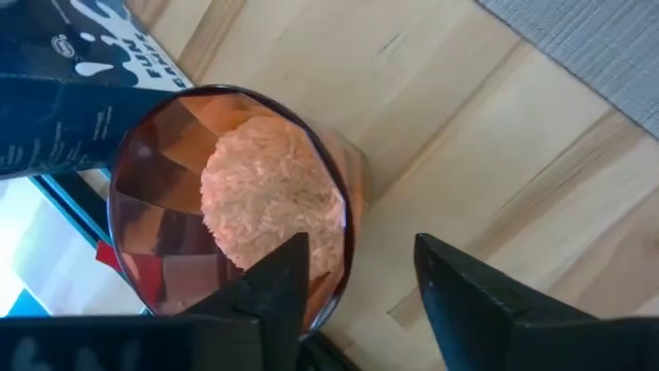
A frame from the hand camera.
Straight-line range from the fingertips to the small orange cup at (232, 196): 54 millimetres.
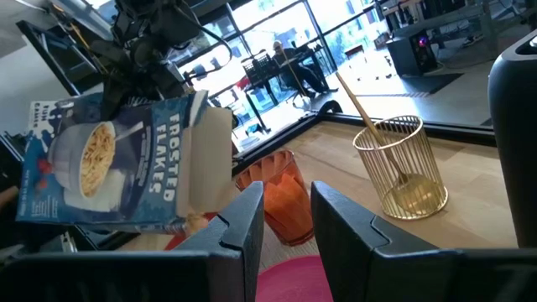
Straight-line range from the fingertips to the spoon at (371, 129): 271 millimetres.
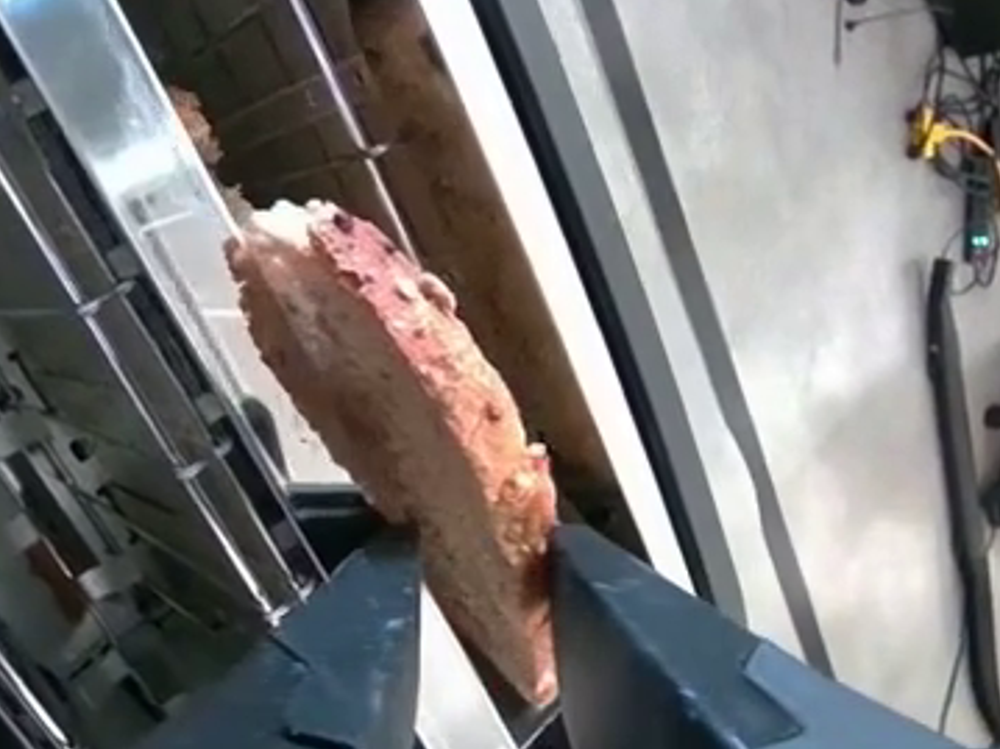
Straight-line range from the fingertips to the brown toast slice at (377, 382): 29 millimetres.
